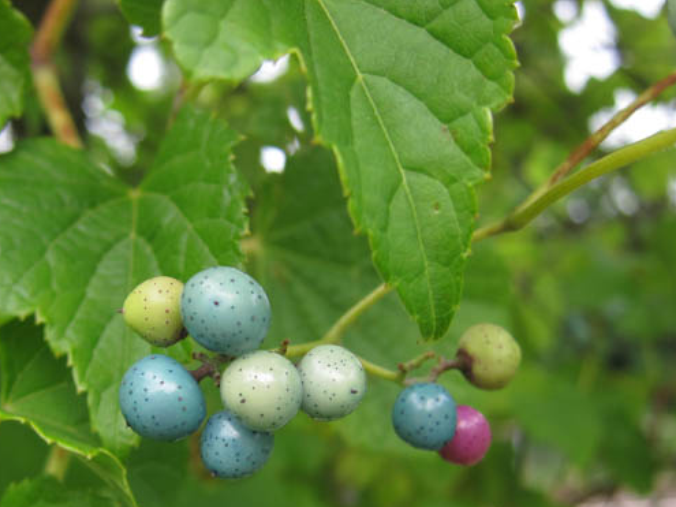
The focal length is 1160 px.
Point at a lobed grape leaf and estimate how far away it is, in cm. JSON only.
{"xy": [99, 243], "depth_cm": 11.8}
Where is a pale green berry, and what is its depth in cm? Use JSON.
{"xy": [262, 390], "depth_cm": 9.6}
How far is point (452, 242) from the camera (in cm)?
9.9
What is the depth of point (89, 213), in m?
0.121
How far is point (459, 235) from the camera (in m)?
0.099
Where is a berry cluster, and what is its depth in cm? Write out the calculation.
Position in the image: (277, 379)
Opposite edges: (135, 362), (504, 384)
Size in pixels = √((504 - 135)² + (384 - 362)²) = 370 px
Actual size ≈ 3.2 cm
Depth = focal length × actual size / size in pixels = 1160 × 3.2 / 370 = 10.0 cm
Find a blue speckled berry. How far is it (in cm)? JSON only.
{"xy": [226, 310], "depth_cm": 9.6}
